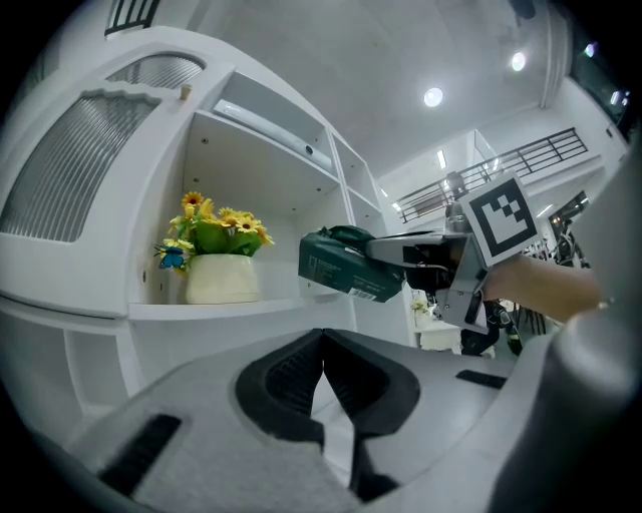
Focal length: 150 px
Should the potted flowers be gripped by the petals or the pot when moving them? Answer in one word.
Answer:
Pot
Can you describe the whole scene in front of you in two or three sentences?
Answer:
A white cabinet with open shelves and ribbed glass panels stands on the left, with a pot of yellow flowers on one shelf. Near the middle, another gripper with a black-and-white square marker on it is holding a dark green package. Behind it is a bright indoor space with ceiling lights and a railing on an upper level.
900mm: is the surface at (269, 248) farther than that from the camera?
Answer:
no
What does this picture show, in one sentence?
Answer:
It shows a wide-angle view from a gripper facing a white shelving unit, while a second gripper holds a dark green package near the shelves.
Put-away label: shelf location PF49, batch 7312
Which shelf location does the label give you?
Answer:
The label gives shelf location PF49.
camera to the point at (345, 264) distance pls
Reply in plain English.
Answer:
Approximately 200mm.
